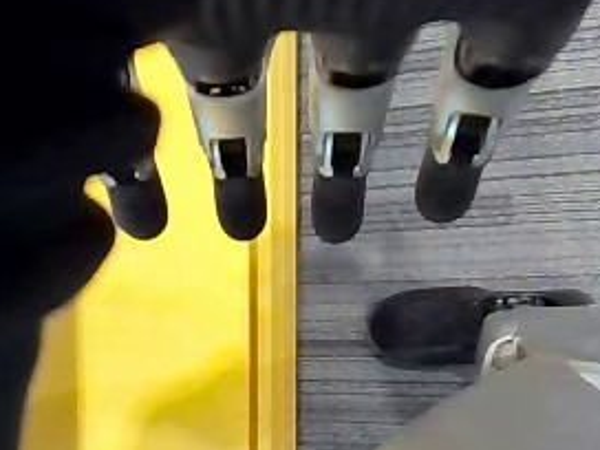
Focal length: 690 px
Q1. Is it more than 6cm from the camera to point (x=245, y=122)? Reply YES or NO.
A1. YES

Q2. Is point (x=115, y=219) less than 20cm away from where the picture was taken? Reply YES or NO.
A2. YES

Q3. In this picture, how far from the camera is point (x=263, y=409)? A rough figure will do. Tell me briefly.
A3. About 47cm.

